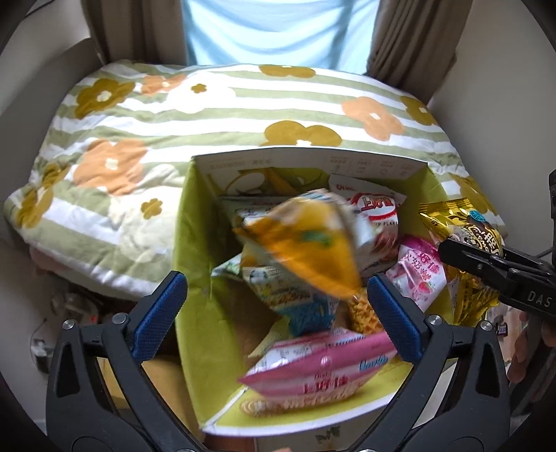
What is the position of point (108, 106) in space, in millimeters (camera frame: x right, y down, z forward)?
(-670, -425, 566)

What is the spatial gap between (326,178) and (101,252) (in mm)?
525

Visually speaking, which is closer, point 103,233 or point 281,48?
point 103,233

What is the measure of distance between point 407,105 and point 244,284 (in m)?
1.131

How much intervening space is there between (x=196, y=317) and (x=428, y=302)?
231 mm

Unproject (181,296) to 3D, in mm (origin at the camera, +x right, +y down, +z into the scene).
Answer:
(-51, 44, 99)

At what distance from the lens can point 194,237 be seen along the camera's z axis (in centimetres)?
18.3

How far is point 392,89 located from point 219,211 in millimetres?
1168

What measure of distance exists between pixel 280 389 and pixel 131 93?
3.391ft

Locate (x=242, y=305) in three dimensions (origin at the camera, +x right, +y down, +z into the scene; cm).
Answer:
(-4.2, 10.8, 23.3)

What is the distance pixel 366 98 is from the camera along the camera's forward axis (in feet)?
2.636

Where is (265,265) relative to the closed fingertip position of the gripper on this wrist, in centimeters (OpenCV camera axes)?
(-1.2, 1.4, 6.8)

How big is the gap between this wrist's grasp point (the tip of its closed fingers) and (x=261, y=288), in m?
0.068

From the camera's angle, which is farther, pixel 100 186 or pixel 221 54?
pixel 221 54

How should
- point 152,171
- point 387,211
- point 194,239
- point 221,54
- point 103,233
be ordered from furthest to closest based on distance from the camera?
1. point 221,54
2. point 152,171
3. point 103,233
4. point 387,211
5. point 194,239

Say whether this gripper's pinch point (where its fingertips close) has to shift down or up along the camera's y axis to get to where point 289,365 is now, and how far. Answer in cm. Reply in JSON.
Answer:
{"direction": "down", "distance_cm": 5.9}

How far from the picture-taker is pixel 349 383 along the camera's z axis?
0.112m

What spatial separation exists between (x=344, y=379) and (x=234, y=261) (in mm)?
146

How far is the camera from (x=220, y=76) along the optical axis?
75.2 cm

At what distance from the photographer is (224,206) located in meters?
0.240

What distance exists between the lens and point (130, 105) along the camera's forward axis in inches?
23.96

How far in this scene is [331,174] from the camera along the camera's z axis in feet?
0.788

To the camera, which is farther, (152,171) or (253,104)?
(253,104)

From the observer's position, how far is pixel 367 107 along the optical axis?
2.533ft

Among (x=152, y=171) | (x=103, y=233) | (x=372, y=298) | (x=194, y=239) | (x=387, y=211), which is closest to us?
(x=372, y=298)

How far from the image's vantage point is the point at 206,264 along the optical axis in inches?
7.84

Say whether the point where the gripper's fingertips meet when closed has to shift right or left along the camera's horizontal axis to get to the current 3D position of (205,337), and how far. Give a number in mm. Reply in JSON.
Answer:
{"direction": "left", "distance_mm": 62}
